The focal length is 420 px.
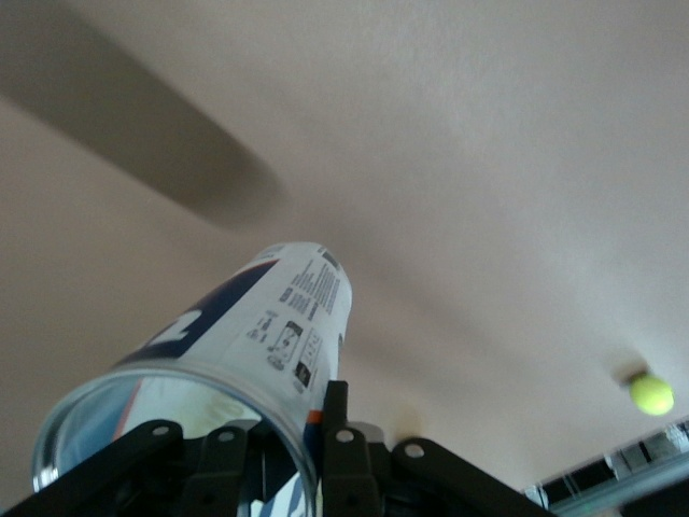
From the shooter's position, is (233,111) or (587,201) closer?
(233,111)

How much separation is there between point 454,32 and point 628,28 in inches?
5.78

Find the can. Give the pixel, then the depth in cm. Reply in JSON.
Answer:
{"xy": [270, 317], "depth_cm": 14.2}

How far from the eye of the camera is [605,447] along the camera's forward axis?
1019mm

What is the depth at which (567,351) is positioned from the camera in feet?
2.168

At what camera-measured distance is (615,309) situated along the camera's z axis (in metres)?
0.606

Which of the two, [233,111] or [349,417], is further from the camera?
[349,417]

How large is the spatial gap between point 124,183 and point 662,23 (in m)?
0.449

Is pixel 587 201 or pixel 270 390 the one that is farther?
pixel 587 201

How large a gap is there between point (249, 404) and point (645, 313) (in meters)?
0.707

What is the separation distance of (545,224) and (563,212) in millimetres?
22

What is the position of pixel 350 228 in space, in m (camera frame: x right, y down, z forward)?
(0.002, -0.033, 0.409)

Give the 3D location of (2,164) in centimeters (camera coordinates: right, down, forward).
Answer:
(-25.3, -7.2, 30.3)

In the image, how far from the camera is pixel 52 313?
0.402 metres

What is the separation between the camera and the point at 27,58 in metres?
0.264

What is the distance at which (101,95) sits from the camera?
0.939 ft

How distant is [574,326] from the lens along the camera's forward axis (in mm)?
616

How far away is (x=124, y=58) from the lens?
27.5cm
